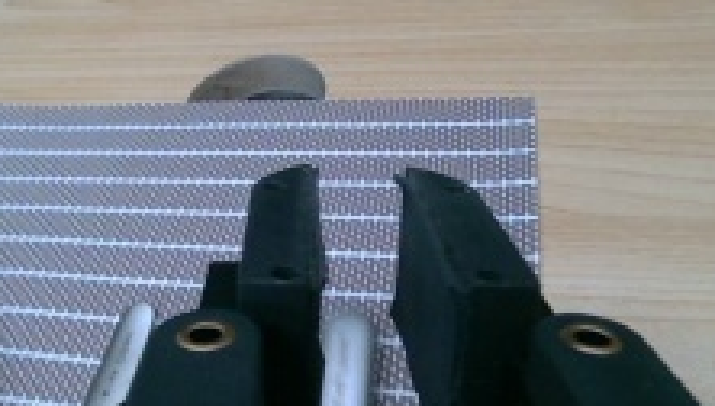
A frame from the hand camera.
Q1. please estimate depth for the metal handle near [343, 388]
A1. That's 6.3 inches.

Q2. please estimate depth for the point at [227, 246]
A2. That's 7.7 inches.

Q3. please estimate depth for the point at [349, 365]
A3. That's 6.5 inches.

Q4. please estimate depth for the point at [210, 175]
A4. That's 8.5 inches.

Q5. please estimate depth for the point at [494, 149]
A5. That's 8.2 inches.

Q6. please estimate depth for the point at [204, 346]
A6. That's 2.7 inches.

